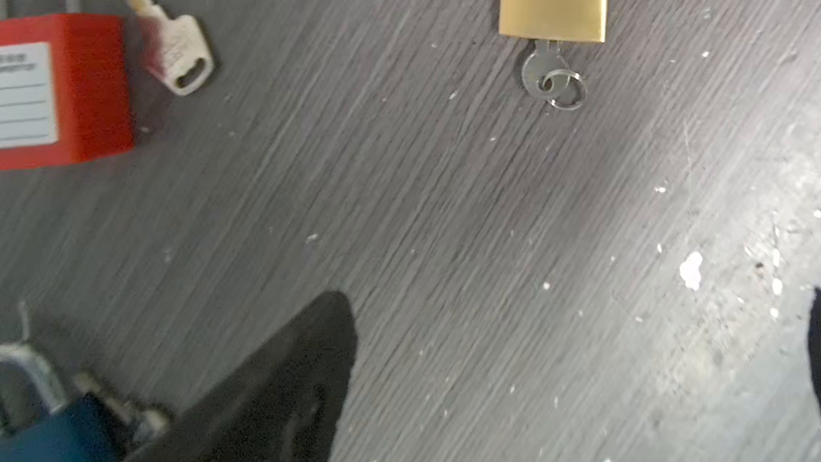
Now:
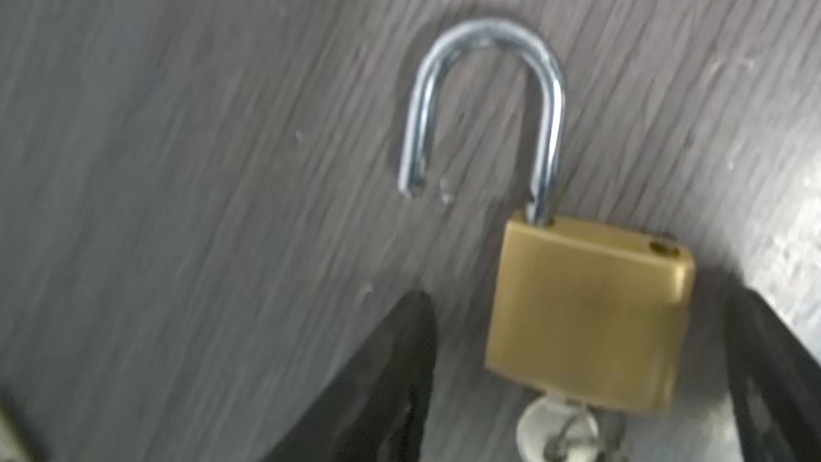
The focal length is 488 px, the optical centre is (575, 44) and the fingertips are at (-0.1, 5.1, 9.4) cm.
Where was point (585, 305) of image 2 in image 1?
out of view
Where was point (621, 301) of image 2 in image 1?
out of view
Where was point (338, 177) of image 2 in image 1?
out of view
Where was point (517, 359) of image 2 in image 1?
[517, 22]
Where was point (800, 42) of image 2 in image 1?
out of view
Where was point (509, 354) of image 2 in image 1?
[512, 20]
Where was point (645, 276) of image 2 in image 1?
out of view
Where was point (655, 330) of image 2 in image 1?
out of view
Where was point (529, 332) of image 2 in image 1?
[522, 4]
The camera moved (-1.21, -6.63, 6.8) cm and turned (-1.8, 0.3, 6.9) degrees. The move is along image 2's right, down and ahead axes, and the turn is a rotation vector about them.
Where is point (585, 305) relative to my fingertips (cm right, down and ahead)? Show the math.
Match in image 1: out of view, so can't triangulate
Depth by eye ≈ 8.8 cm
Right of the camera ≈ 0.2 cm
Down from the camera ≈ 4.4 cm
Offset = (right, down, depth) - fingertips = (0.2, 4.4, 8.8) - (-0.1, 5.1, 9.4) = (0.3, -0.7, -0.6) cm
Between the fingers? yes
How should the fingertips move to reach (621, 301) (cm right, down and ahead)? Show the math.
Match in image 1: out of view, so can't triangulate
Depth by eye ≈ 8.7 cm
Right of the camera ≈ 0.8 cm
Down from the camera ≈ 4.3 cm
Offset = (right, down, depth) - fingertips = (0.8, 4.3, 8.7) - (-0.1, 5.1, 9.4) = (0.9, -0.8, -0.7) cm
Between the fingers? maybe
